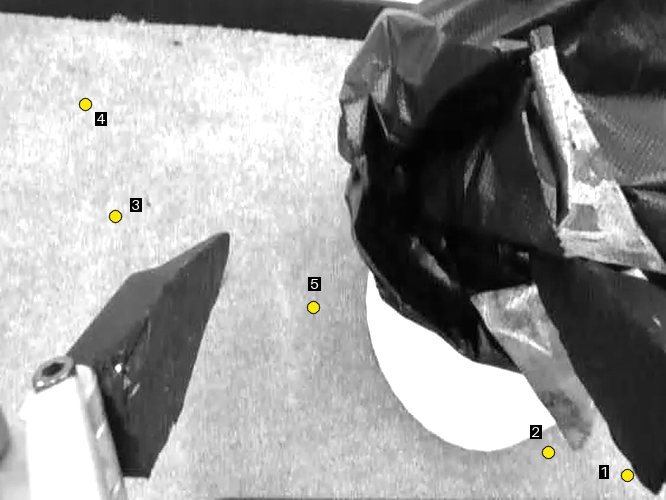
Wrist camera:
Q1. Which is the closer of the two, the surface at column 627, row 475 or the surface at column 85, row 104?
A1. The surface at column 627, row 475.

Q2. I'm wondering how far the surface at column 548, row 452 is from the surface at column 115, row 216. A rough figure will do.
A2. 47cm.

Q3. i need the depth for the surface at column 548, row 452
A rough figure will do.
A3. 38cm.

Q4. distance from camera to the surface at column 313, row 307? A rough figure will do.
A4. 39cm.

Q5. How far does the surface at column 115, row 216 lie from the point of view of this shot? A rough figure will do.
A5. 39cm.

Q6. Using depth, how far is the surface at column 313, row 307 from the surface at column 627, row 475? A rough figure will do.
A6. 35cm.

